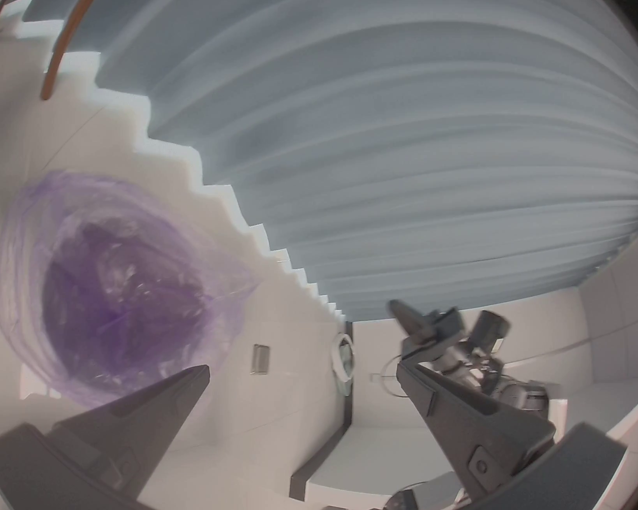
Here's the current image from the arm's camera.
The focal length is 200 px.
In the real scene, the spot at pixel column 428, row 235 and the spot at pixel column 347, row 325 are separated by 1519 millimeters, point to point.
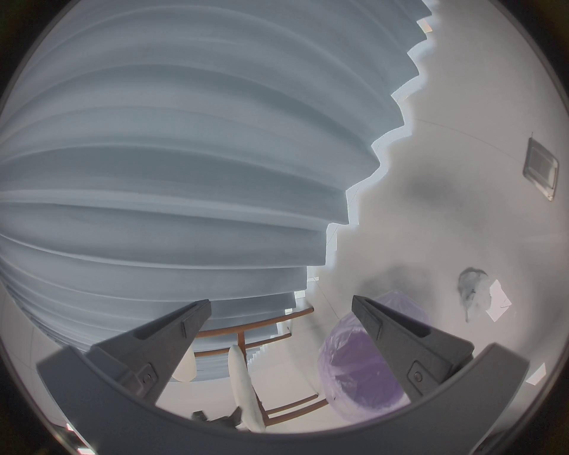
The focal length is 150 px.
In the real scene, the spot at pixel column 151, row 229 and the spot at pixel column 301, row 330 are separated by 894 millimeters, point to point.
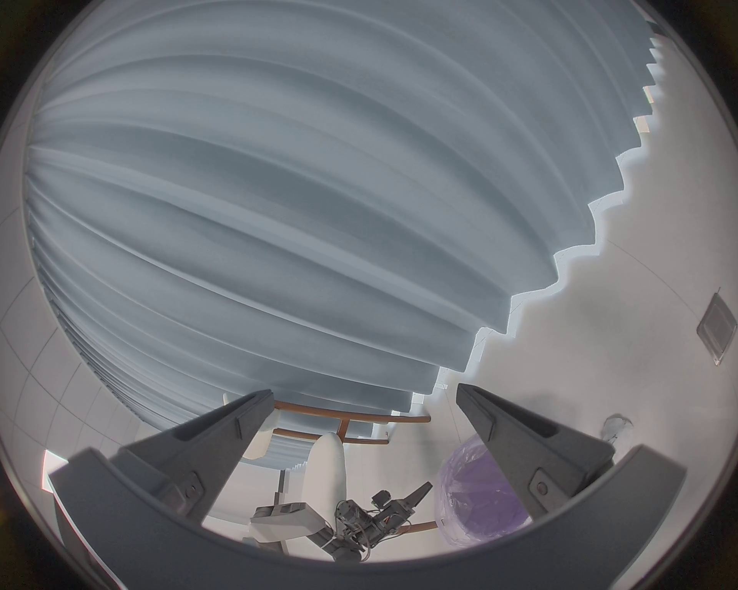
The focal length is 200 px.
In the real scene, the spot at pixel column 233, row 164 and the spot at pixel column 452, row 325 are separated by 735 millimeters, point to point.
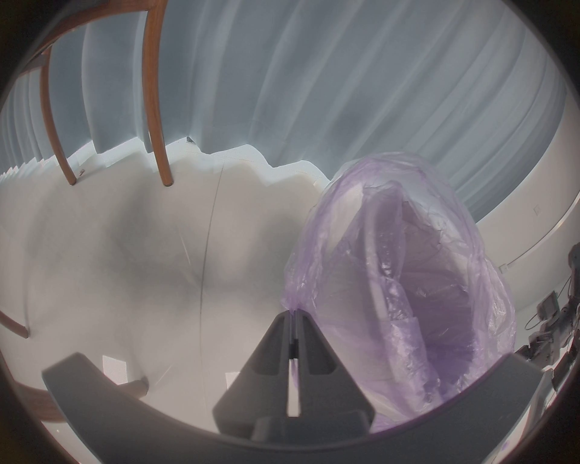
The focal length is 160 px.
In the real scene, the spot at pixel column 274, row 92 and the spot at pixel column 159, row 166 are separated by 332 millimeters, point to point.
